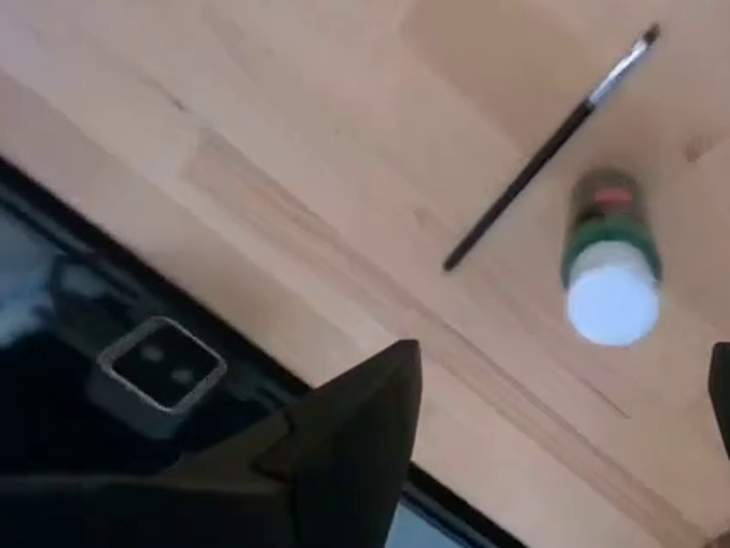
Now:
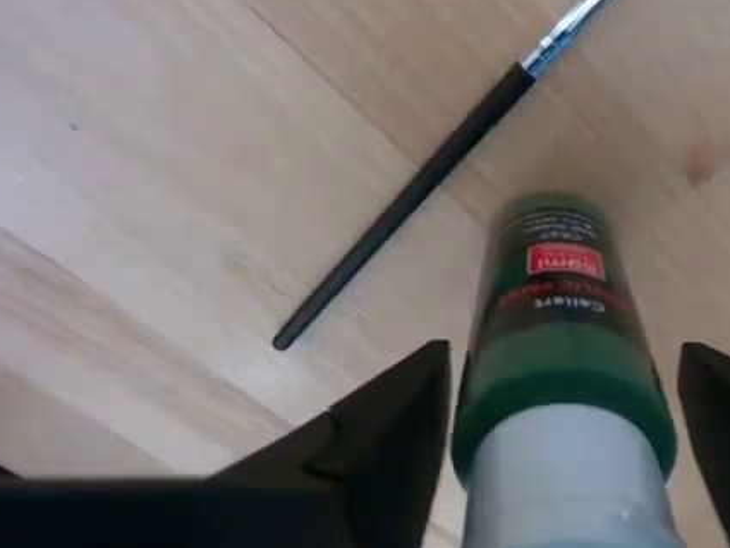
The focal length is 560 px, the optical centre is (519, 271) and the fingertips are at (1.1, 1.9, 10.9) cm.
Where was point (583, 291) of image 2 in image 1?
[621, 205]
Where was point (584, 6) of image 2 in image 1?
[623, 65]
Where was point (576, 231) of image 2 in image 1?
[620, 184]
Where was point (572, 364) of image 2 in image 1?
[614, 227]
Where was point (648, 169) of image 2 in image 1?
[662, 153]
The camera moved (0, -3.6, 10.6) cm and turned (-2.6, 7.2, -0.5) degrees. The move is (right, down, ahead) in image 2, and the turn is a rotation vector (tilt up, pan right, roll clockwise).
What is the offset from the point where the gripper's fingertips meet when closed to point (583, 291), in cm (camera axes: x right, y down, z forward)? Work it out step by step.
In image 1: (621, 205)
Lens distortion: small
Corrected for the turn = (621, 205) rotated by (2.6, -7.2, 0.5) degrees = (551, 181)
Shift in y = 181 - 291 = -110 px
Pixels from centre = 181 - 271 = -90 px
Depth = (focal length * move down - pixels from centre * move ahead) / shift = (560 * (-3.6) - (-90) * 10.6) / (-110) = (-2016 - (-954)) / (-110) = -1062 / (-110) = 9.7 cm
Right of the camera = (x - centre x) * depth / focal length = (583 - 519) * 9.7 / 560 = 1.1 cm
Down from the camera = (y - centre y) * depth / focal length = (291 - 271) * 9.7 / 560 = 0.3 cm
Offset = (right, down, depth) - fingertips = (1.1, 0.3, 9.7) - (1.1, 1.9, 10.9) = (0.0, -1.6, -1.2) cm
If I closed now, would that point be between the fingertips? no
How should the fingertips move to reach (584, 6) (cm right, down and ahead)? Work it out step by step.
In image 1: (623, 65)
Lens distortion: small
Corrected for the turn = (623, 65) rotated by (2.6, -7.2, 0.5) degrees = (555, 40)
Shift in y = 40 - 6 = 34 px
Pixels from centre = 40 - 271 = -231 px
Depth = (focal length * move down - pixels from centre * move ahead) / shift = (560 * (-3.6) - (-231) * 10.6) / 34 = (-2016 - (-2448.6)) / 34 = 432.6 / 34 = 12.7 cm
Right of the camera = (x - centre x) * depth / focal length = (584 - 519) * 12.7 / 560 = 1.5 cm
Down from the camera = (y - centre y) * depth / focal length = (6 - 271) * 12.7 / 560 = -6.0 cm
Offset = (right, down, depth) - fingertips = (1.5, -6.0, 12.7) - (1.1, 1.9, 10.9) = (0.4, -7.9, 1.8) cm
If I closed now, would that point be between the fingertips? no
